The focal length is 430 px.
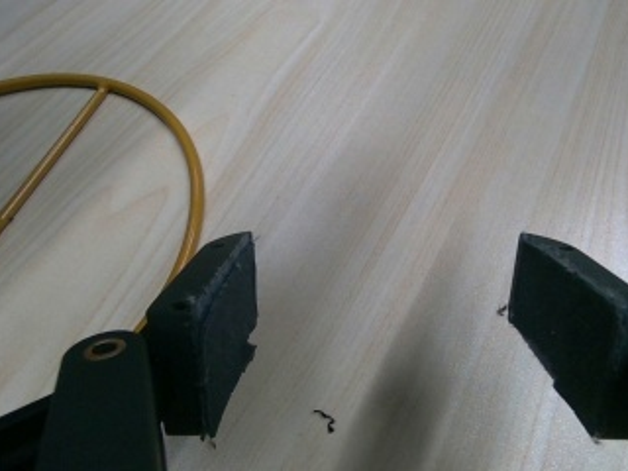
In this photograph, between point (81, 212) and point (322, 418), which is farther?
point (81, 212)

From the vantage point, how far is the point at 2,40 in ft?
0.745

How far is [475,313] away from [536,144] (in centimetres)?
7.7

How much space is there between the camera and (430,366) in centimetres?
13.3

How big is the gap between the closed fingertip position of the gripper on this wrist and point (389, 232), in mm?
45

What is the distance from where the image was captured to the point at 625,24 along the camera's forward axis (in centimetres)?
18.9

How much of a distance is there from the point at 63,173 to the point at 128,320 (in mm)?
75

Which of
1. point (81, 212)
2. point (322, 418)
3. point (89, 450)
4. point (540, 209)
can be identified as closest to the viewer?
point (89, 450)

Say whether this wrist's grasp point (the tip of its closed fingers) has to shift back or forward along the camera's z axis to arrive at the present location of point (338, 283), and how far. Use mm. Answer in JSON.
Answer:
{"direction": "forward", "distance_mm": 37}

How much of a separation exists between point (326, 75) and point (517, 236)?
0.357ft

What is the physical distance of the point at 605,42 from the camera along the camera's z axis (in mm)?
185

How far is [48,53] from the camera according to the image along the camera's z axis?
0.219 metres

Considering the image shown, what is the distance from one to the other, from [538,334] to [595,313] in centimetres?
2.0

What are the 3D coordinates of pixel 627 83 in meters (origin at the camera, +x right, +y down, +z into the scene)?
(0.136, -0.066, 0.174)

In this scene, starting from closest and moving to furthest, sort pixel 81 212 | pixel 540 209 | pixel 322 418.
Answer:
pixel 322 418, pixel 540 209, pixel 81 212

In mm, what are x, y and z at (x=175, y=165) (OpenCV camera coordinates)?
(-56, -29, 179)

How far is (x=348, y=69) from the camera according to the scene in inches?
7.61

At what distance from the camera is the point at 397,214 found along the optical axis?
158 millimetres

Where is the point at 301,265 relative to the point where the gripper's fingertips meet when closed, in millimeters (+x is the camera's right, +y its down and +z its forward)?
(-23, 3, 41)

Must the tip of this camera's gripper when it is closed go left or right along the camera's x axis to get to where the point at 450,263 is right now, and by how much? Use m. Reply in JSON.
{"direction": "right", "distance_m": 0.030}

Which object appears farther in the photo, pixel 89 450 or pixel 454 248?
pixel 454 248

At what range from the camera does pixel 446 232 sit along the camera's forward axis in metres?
0.153

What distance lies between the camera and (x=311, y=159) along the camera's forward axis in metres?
0.173

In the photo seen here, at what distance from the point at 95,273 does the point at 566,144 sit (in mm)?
188

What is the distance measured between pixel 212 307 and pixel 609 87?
192mm

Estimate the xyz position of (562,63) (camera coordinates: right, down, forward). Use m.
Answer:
(0.112, -0.077, 0.182)
